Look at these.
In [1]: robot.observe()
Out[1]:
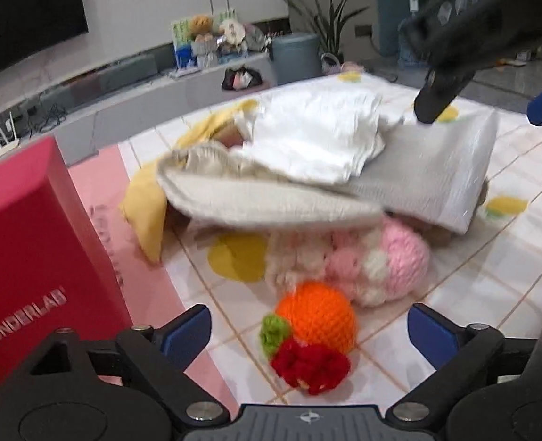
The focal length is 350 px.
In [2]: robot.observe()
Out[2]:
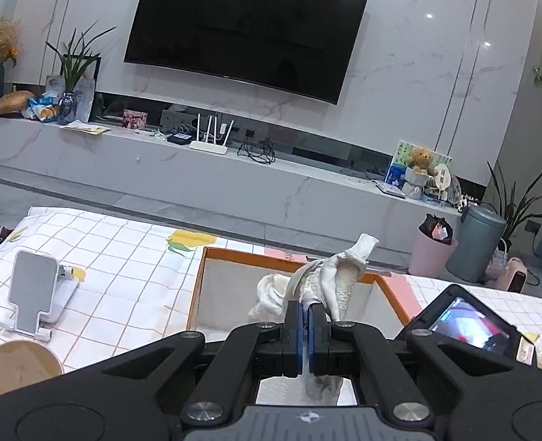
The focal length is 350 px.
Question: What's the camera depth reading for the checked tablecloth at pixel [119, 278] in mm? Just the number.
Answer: 462

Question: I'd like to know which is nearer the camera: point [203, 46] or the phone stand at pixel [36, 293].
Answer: phone stand at pixel [36, 293]

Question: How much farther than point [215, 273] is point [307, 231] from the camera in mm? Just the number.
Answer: 1474

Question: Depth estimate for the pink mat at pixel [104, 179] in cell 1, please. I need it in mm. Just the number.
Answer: 395

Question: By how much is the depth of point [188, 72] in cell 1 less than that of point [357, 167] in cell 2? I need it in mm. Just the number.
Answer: 371

